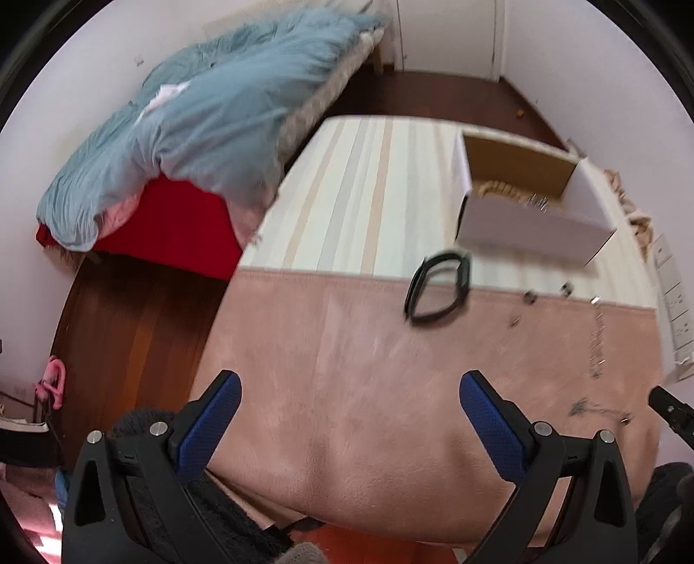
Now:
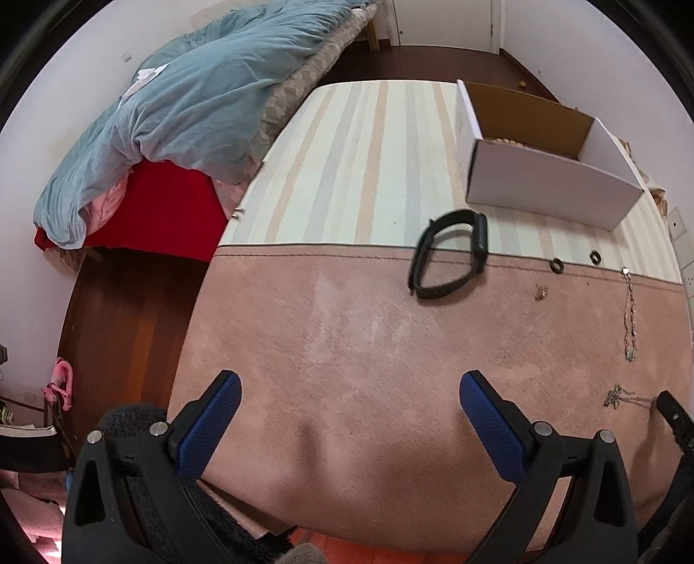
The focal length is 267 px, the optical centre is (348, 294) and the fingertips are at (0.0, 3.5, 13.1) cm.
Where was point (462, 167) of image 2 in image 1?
[454, 210]
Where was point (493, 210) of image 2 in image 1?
[478, 249]
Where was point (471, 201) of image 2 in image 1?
[460, 240]
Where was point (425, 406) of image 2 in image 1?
[416, 413]
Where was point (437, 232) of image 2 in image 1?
[430, 268]
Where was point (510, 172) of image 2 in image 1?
[494, 219]
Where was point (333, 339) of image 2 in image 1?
[341, 354]
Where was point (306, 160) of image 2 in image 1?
[319, 194]
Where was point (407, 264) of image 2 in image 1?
[404, 294]
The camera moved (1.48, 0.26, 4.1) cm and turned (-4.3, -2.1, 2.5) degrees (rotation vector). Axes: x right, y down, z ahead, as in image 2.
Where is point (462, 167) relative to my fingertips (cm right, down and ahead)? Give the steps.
Same point in image 1: (454, 210)
Lens distortion: too large to triangulate
Estimated depth ≈ 21.8 cm
Right of the camera ≈ 10.9 cm
Down from the camera ≈ -12.2 cm
From the fingertips = (right, down, depth) - fingertips = (10.9, -12.2, 21.8) - (0.0, 3.5, 13.1) = (10.9, -15.7, 8.7) cm
If I closed now, would that point be between the fingertips? no
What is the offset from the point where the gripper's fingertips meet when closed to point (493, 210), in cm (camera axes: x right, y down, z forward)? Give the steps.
Same point in image 1: (478, 249)
Lens distortion: too large to triangulate
Estimated depth ≈ 20.4 cm
Right of the camera ≈ 12.9 cm
Down from the camera ≈ -7.4 cm
From the fingertips = (right, down, depth) - fingertips = (12.9, -7.4, 20.4) - (0.0, 3.5, 13.1) = (12.9, -10.9, 7.3) cm
If I closed now, would that point be between the fingertips? no
